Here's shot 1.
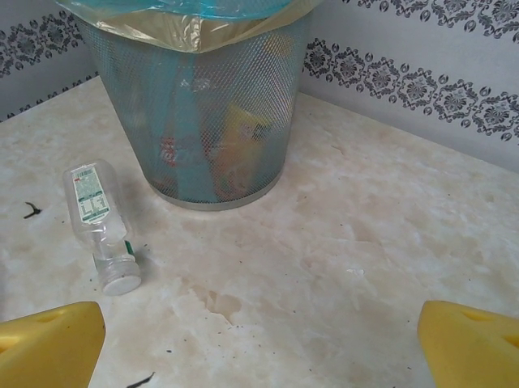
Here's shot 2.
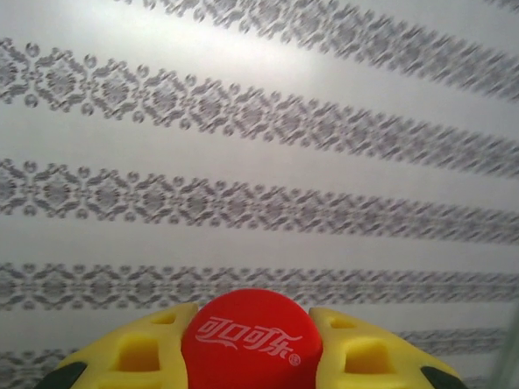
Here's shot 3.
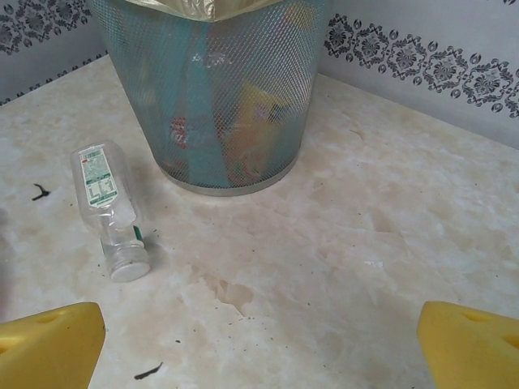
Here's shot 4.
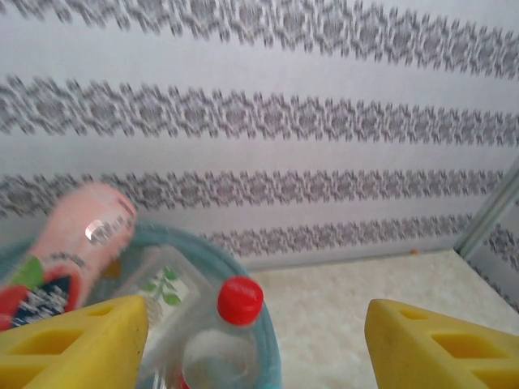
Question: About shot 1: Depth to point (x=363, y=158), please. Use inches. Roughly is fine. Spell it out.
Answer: Twenty inches.

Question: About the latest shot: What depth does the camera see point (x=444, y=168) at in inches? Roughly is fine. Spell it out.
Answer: Twenty-seven inches.

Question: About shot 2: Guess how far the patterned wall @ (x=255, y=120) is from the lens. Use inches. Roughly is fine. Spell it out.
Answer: Nineteen inches.

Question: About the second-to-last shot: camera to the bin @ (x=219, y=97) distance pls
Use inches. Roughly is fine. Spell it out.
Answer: Eleven inches.

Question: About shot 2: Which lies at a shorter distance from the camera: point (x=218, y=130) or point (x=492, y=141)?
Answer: Point (x=218, y=130).

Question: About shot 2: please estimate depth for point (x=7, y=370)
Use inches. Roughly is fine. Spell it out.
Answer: Eighteen inches.

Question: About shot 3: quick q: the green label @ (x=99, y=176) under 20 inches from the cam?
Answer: Yes.

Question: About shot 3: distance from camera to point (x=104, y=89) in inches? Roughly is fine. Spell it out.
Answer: Twenty-two inches.

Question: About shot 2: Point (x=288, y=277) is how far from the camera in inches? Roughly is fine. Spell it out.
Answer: Twenty-three inches.

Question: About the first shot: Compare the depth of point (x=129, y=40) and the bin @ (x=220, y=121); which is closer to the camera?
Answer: Point (x=129, y=40).

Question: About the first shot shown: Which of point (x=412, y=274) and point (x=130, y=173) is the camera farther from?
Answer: Point (x=130, y=173).

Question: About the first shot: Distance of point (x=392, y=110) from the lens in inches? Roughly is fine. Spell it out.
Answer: Twenty-two inches.

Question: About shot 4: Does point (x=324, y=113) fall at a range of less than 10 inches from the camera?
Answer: No.

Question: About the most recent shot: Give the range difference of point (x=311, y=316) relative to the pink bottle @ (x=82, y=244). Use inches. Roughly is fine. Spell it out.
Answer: Fourteen inches.

